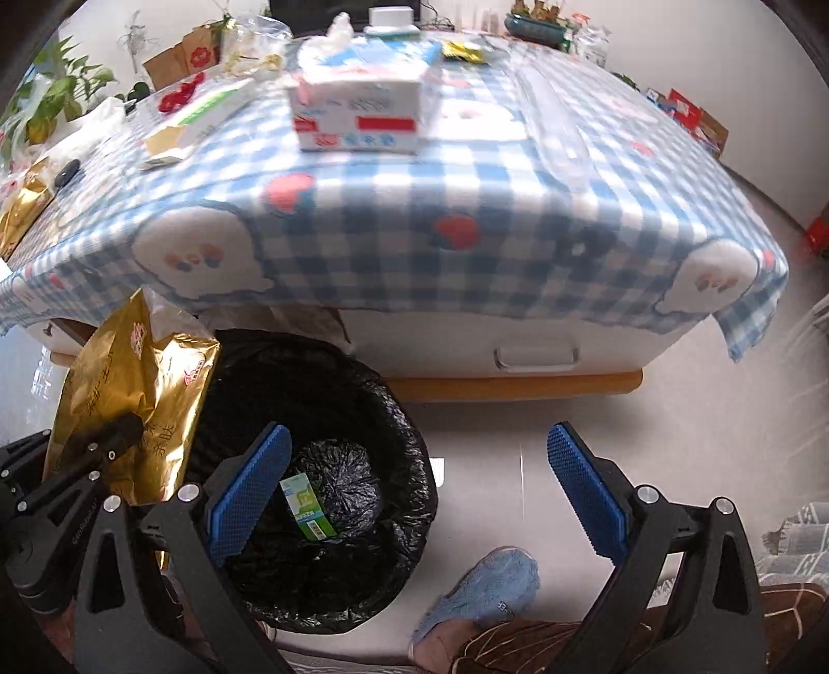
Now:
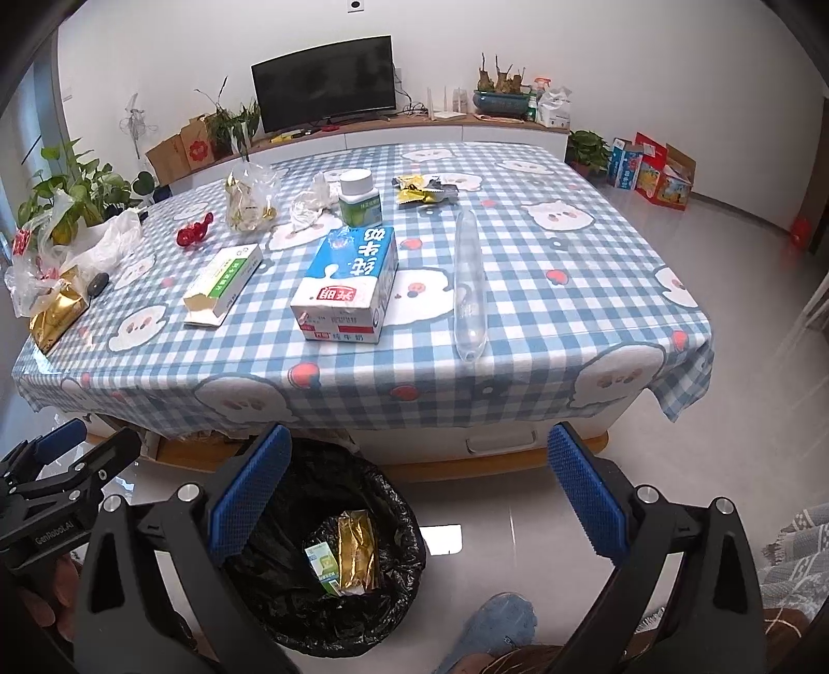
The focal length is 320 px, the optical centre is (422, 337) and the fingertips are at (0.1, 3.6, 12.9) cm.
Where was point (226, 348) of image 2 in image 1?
[184, 179]
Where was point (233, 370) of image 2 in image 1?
[184, 199]
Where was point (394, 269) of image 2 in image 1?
[437, 94]
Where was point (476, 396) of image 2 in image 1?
[561, 257]
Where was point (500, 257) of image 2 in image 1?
[573, 114]
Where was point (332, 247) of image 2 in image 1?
[357, 50]
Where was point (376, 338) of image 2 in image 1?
[415, 146]
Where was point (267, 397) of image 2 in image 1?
[226, 239]
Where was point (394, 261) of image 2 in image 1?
[437, 89]
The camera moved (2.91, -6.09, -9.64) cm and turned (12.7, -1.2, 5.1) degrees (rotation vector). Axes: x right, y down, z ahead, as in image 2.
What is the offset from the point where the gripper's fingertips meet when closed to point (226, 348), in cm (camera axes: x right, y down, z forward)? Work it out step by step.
In image 1: (184, 179)
Lens distortion: too large to triangulate
Depth ≈ 25.2 cm
Right of the camera ≈ -17.9 cm
Down from the camera ≈ 1.0 cm
Offset = (right, down, depth) − fingertips = (-17.9, 1.0, 25.2) − (0.1, 3.6, 12.9) = (-18.0, -2.6, 12.3) cm
Between the fingers? no
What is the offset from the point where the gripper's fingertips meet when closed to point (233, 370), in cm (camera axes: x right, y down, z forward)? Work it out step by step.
In image 1: (184, 199)
Lens distortion: too large to triangulate
Depth ≈ 23.5 cm
Right of the camera ≈ -15.9 cm
Down from the camera ≈ 2.8 cm
Offset = (right, down, depth) − fingertips = (-15.9, 2.8, 23.5) − (0.1, 3.6, 12.9) = (-16.0, -0.8, 10.6) cm
Between the fingers? no
